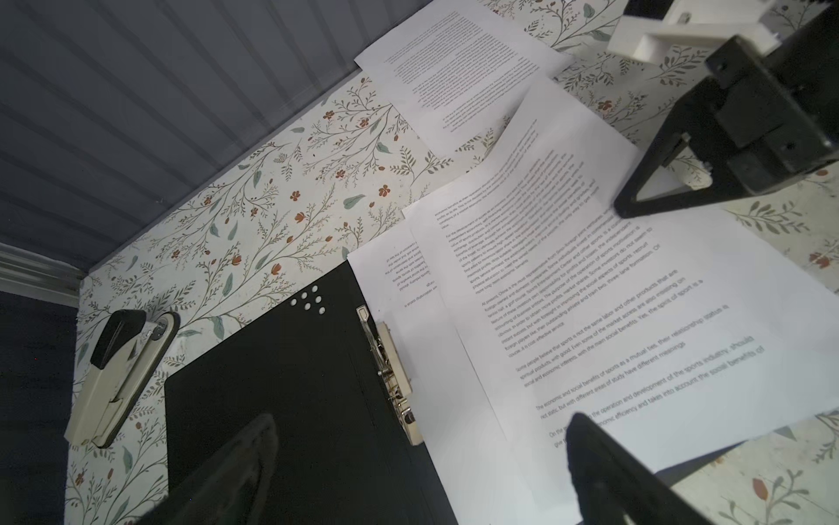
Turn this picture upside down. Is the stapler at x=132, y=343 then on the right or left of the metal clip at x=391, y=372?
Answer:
Right.
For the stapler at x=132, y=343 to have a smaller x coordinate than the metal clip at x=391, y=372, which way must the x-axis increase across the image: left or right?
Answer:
Right.
